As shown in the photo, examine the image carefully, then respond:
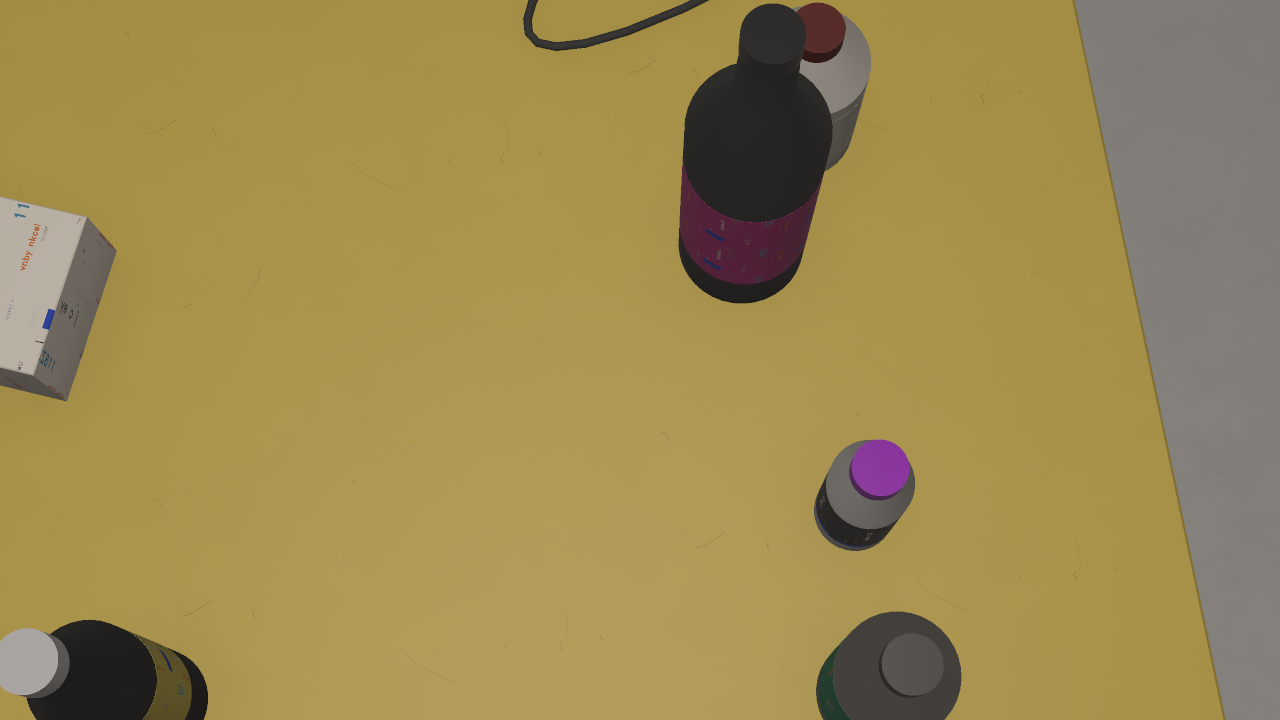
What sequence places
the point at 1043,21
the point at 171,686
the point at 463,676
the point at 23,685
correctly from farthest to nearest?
the point at 1043,21 → the point at 463,676 → the point at 171,686 → the point at 23,685

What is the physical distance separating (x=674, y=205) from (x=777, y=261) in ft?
0.355

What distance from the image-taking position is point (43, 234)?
1.068m

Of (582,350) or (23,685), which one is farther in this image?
(582,350)

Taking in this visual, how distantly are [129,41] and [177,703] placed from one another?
42.6 centimetres

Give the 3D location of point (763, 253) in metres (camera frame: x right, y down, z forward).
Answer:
(0.068, -0.059, 1.030)

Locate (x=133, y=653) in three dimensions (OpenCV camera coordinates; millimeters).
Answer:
(-252, 146, 928)

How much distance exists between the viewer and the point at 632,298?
1124 mm

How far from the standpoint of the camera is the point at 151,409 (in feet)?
3.633

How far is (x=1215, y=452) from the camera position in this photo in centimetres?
189.8

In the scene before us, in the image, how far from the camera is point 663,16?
116.5 cm

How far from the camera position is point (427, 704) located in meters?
1.063

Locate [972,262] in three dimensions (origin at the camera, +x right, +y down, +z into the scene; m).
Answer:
(0.201, -0.059, 1.129)

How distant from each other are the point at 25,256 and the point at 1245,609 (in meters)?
1.278

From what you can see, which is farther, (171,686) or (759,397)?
(759,397)

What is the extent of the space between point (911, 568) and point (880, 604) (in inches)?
1.10

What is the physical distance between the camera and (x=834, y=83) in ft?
3.402

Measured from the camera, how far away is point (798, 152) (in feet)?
3.034

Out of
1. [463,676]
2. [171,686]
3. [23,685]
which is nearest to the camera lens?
[23,685]

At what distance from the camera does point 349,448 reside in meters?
1.101

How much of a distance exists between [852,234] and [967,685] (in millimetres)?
277

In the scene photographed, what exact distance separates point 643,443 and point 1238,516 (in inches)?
39.03

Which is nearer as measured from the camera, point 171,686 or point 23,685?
point 23,685
